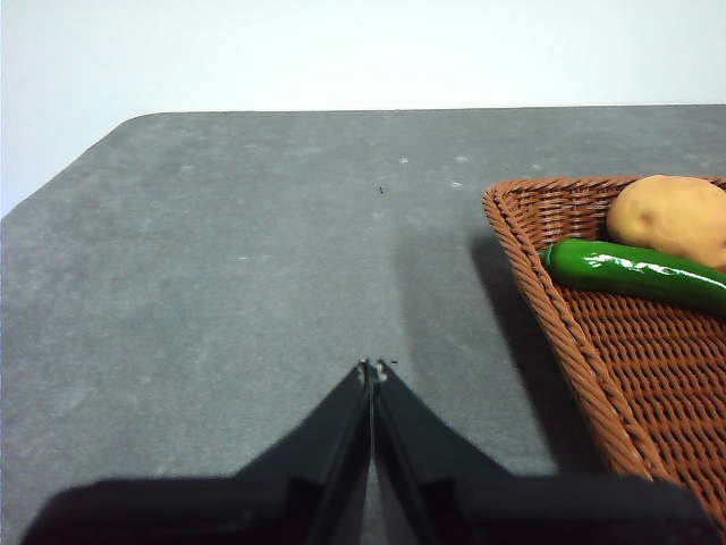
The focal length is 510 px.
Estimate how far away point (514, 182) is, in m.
0.377
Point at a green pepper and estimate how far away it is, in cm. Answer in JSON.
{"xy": [581, 263], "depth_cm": 33.2}
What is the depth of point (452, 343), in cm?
32.1
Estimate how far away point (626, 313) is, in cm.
32.4
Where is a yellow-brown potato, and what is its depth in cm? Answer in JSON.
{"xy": [672, 215], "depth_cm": 32.1}
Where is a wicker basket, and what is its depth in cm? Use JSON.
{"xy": [641, 360], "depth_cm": 28.9}
